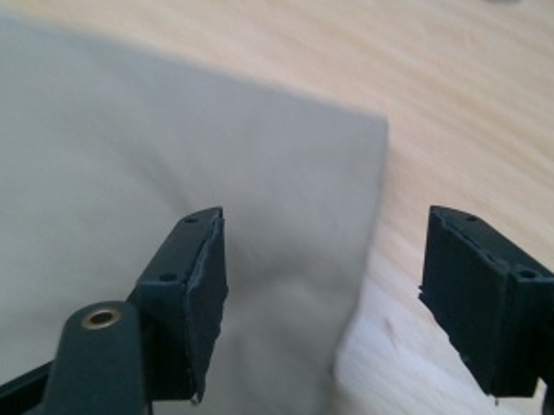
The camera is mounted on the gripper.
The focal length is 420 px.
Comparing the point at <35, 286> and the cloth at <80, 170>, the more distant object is the cloth at <80, 170>.
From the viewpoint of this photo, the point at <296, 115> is 8 inches away.
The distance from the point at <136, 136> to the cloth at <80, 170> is 1 inch.
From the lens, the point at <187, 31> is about 9 inches away.
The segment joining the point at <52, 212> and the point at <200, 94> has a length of 3 inches.
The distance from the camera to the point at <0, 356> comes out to 5 inches.
